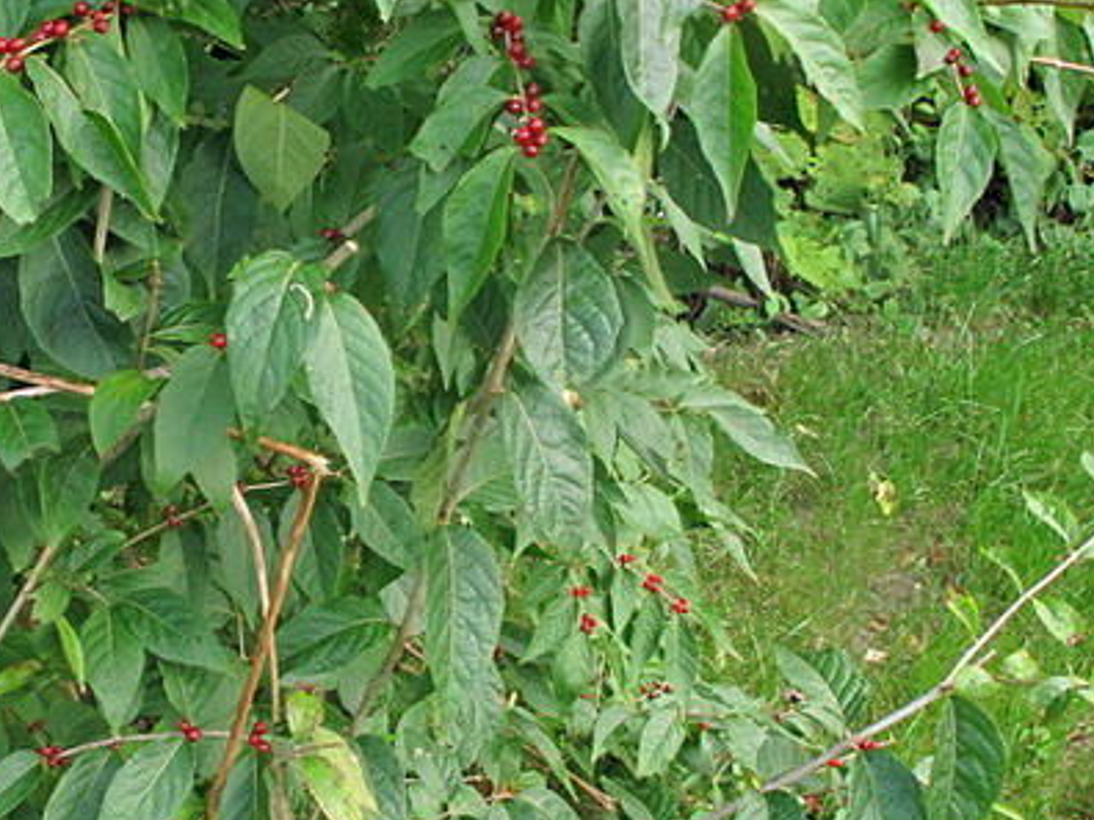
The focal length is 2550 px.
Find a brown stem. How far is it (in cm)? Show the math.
Position in the image: (459, 470)
Opposite edges: (354, 730), (576, 161)
Span in pixels = √((576 - 354)² + (730 - 161)²) = 611 px
True span ≈ 20.4 cm
Depth = focal length · true span / span in pixels = 2550 · 20.4 / 611 = 85.1 cm
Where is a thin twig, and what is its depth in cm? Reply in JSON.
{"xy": [236, 735], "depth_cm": 91.2}
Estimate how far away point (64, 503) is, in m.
0.918
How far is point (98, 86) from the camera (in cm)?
78.7
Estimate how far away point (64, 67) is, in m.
0.797
